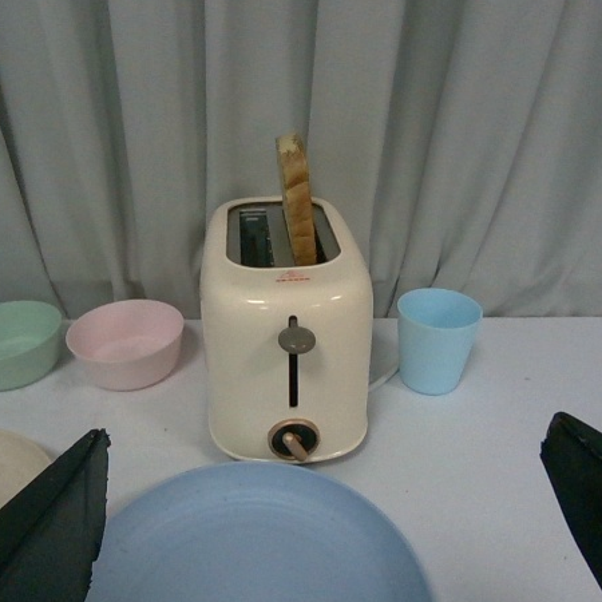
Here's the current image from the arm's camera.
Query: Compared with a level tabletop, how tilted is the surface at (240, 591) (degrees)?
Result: around 1°
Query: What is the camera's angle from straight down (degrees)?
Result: around 60°
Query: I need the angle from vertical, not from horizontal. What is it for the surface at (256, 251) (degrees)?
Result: around 83°
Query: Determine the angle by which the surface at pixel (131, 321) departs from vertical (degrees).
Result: around 17°
